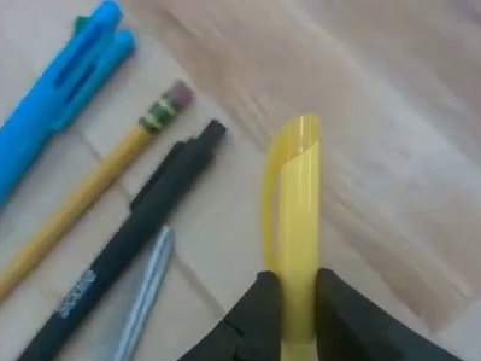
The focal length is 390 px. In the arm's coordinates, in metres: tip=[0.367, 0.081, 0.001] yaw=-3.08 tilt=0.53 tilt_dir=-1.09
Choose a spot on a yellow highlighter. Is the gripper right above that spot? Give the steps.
Yellow highlighter: at (293, 207)
Where the gripper would land: (298, 284)
Offset right in the image: about 0.001 m
Offset up in the image: about 0.022 m
Image right, in the arm's axes = (cos(yaw), sin(yaw)) = (cos(-3.08), sin(-3.08)) = (-0.998, -0.062)
Image up, in the arm's axes = (-sin(yaw), cos(yaw)) = (0.062, -0.998)
Move = offset right * image right + offset up * image up = 0.001 * (-0.998, -0.062) + 0.022 * (0.062, -0.998) = (0.000, -0.022) m
Goal = tip + move = (0.367, 0.081) + (0.000, -0.022) = (0.367, 0.059) m
Distance to move = sqrt(0.000^2 + (-0.022)^2) = 0.022 m
Lined up (within 0.02 m)? 0.022 >= 0.02, so no
